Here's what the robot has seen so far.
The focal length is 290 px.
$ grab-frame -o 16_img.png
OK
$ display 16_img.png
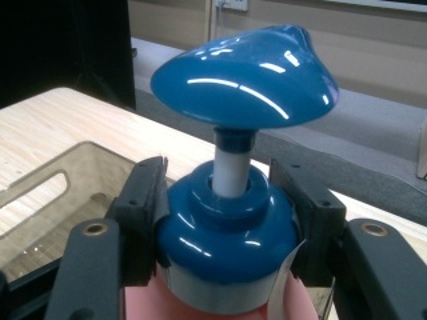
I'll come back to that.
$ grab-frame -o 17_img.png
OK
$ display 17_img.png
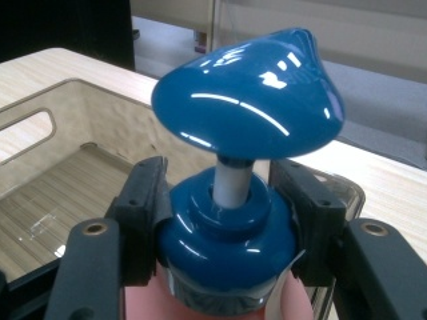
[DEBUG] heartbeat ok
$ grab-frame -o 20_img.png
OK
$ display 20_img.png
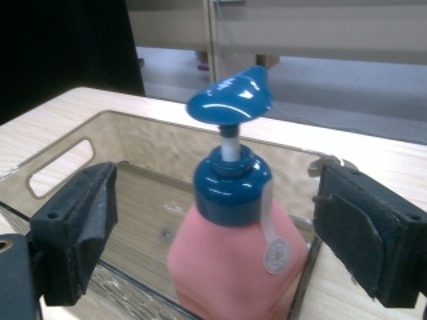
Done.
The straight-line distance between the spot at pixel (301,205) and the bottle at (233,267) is 0.16 m.
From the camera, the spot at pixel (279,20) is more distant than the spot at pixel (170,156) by 1.12 m.
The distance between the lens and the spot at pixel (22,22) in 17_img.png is 1.00 m.
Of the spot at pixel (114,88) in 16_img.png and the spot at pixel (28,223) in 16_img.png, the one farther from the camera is the spot at pixel (114,88) in 16_img.png.
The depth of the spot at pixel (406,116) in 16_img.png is 1.98 m.
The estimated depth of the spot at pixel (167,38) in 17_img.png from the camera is 2.51 m.
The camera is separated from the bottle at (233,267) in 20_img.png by 0.14 m.
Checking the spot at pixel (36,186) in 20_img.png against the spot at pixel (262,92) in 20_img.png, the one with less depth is the spot at pixel (262,92) in 20_img.png.
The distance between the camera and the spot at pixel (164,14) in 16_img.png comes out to 1.64 m.
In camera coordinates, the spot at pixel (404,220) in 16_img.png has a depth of 0.35 m.
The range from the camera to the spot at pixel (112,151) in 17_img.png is 0.30 m.
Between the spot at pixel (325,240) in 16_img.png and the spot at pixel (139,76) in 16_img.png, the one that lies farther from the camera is the spot at pixel (139,76) in 16_img.png.
